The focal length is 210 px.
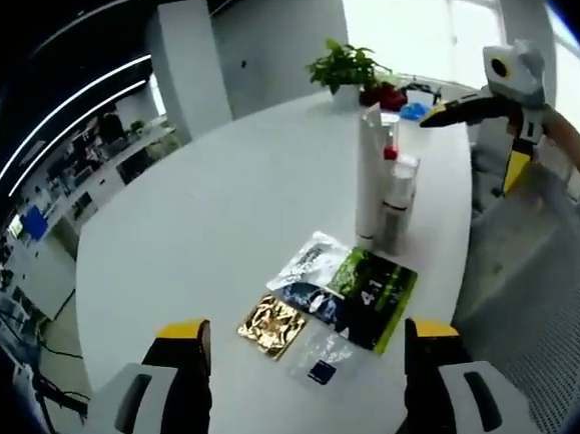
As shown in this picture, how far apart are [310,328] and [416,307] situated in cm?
12.7

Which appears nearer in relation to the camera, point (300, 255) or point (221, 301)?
point (221, 301)

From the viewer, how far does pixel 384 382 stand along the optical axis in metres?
0.14

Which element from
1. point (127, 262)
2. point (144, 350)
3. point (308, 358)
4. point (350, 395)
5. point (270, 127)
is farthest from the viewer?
point (270, 127)

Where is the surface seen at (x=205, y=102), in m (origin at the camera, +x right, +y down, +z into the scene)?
(-1.102, -1.503, 2.322)

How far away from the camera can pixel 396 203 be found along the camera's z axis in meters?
0.21

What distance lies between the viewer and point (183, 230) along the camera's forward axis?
1.316ft

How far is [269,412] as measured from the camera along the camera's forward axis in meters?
0.14

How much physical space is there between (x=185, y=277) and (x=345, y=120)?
0.78 meters

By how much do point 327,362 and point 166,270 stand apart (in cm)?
29.9

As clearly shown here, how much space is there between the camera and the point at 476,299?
0.599ft

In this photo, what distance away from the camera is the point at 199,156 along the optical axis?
2.497 feet

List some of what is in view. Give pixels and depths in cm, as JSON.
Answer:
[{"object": "red collar", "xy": [391, 153], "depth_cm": 22.2}, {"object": "tall white tube", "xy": [369, 175], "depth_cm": 19.7}, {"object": "green-and-black sachet", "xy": [376, 290], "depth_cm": 22.6}, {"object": "gold foil sachet", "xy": [272, 325], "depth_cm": 22.1}, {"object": "silver-white sachet", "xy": [311, 262], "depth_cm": 28.0}, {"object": "dark blue sachet", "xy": [311, 297], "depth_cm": 23.9}]

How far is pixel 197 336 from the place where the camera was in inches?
3.20

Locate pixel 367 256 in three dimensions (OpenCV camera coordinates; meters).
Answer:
(0.102, 0.052, 0.266)

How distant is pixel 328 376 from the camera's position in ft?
0.54

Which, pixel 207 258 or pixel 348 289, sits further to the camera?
pixel 207 258

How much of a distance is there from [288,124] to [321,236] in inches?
26.90
